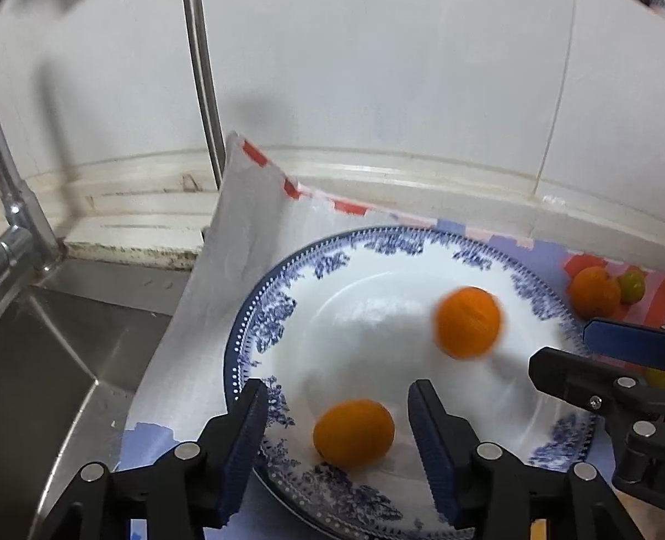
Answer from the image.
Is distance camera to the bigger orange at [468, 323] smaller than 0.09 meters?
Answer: No.
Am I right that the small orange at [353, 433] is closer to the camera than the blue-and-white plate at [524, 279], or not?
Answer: Yes.
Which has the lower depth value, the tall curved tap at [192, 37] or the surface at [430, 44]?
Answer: The tall curved tap at [192, 37].
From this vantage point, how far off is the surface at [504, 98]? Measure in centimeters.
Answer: Roughly 20.5 centimeters.
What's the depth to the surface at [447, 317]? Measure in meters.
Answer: Roughly 0.173 meters.
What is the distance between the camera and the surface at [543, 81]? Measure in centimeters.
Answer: Roughly 18.6 centimeters.
